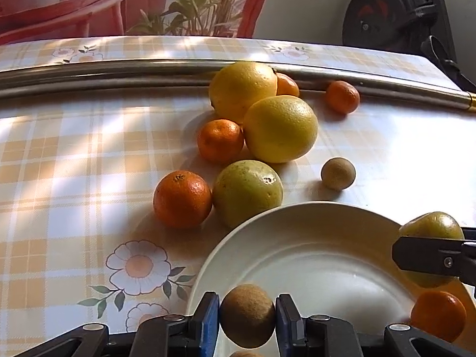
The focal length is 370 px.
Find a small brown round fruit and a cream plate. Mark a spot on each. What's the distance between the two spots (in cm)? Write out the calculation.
Small brown round fruit: pixel (247, 317), depth ≈ 13.5 cm
Cream plate: pixel (324, 253), depth ≈ 24.3 cm
Gap across the image ≈ 5.4 cm
Depth gap = 24.3 - 13.5 = 10.8 cm
Total distance = √(gap across the image² + depth gap²) = √(5.4² + 10.8²) = 12.1 cm
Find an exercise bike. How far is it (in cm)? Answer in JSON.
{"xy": [397, 12], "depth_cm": 105.5}
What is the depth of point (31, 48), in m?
0.36
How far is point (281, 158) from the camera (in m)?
0.28
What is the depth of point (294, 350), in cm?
10.0
